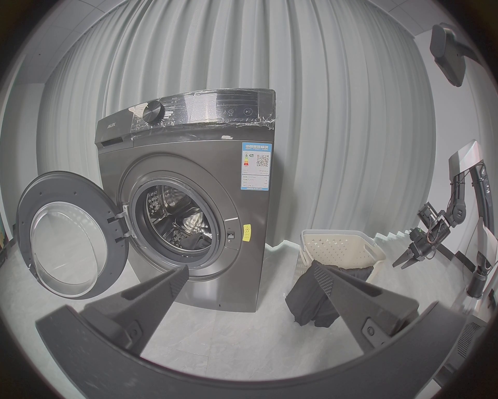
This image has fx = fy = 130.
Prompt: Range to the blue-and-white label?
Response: The camera is separated from the blue-and-white label by 29.4 cm.

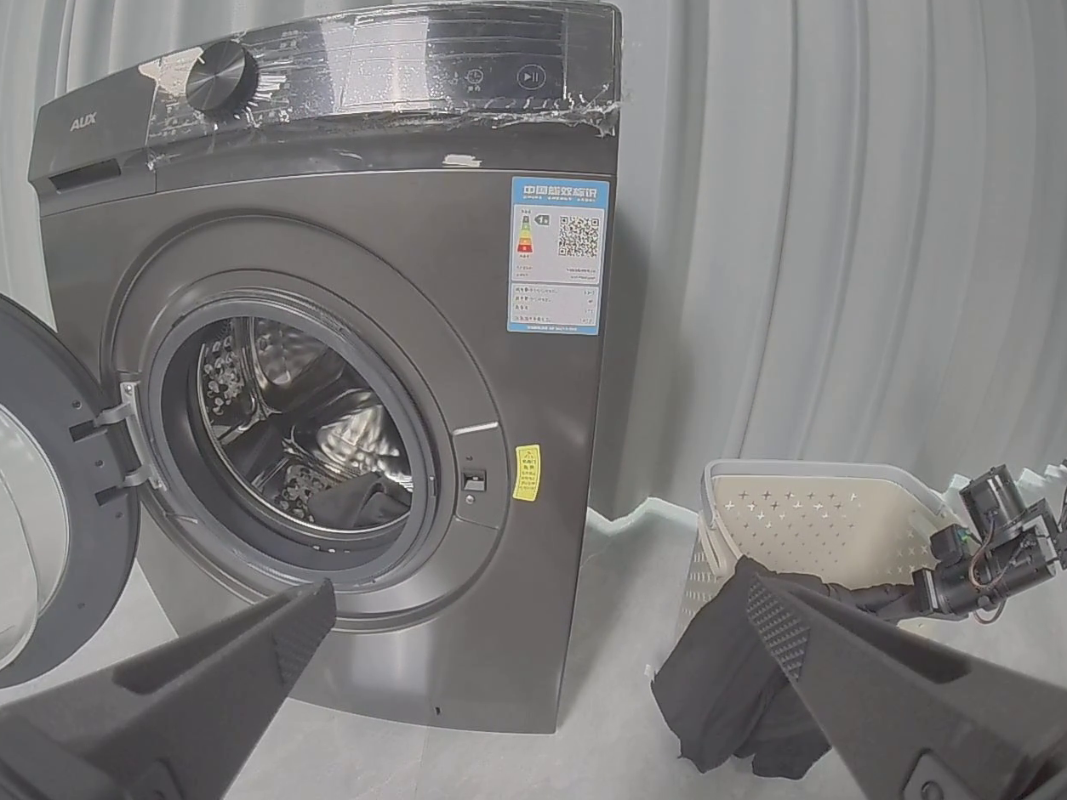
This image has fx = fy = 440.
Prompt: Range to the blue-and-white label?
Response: The camera is separated from the blue-and-white label by 29.4 cm.

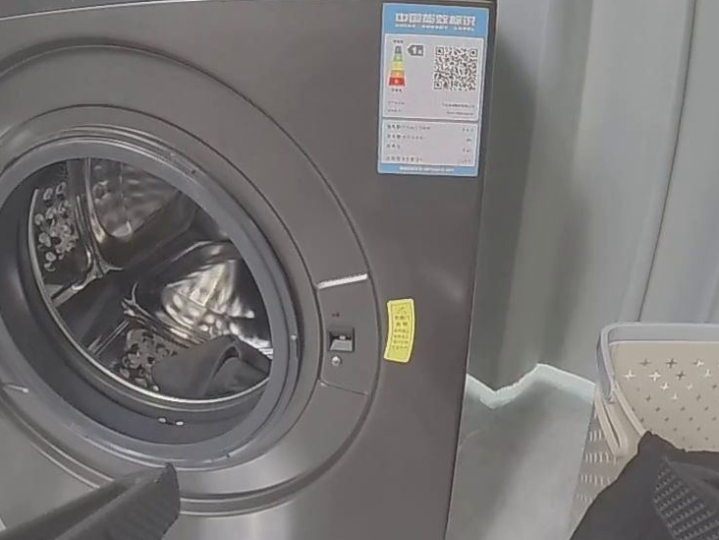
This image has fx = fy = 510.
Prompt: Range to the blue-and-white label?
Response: The camera is separated from the blue-and-white label by 31.2 cm.

